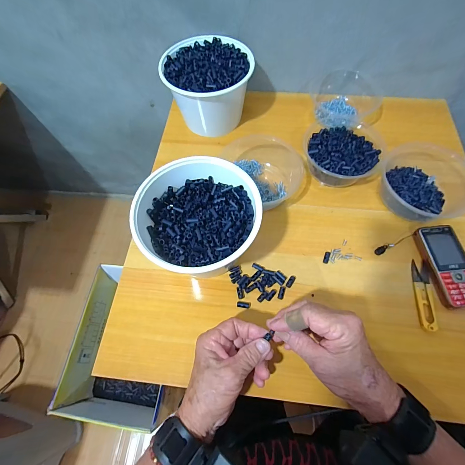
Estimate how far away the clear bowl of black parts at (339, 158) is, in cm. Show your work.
Endpoints: (304, 151), (382, 151)
Real span ≈ 14.3 cm
Span in the image = 382 − 304 = 78 px
Focal length ≈ 260 px
Depth = focal length × real span ÷ span in the image = 260 × 14.3 ÷ 78 = 47.7 cm
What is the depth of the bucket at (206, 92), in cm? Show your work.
Endpoints: (206, 34), (206, 137)
Real span ≈ 20.4 cm
Span in the image = 137 − 34 = 103 px
Depth = focal length × real span ÷ span in the image = 260 × 20.4 ÷ 103 = 51.5 cm
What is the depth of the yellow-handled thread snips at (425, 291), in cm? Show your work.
Endpoints: (421, 262), (433, 332)
Real span ≈ 10.5 cm
Span in the image = √((433 − 421)² + (332 − 262)²) = 71 px
Depth = focal length × real span ÷ span in the image = 260 × 10.5 ÷ 71 = 38.5 cm
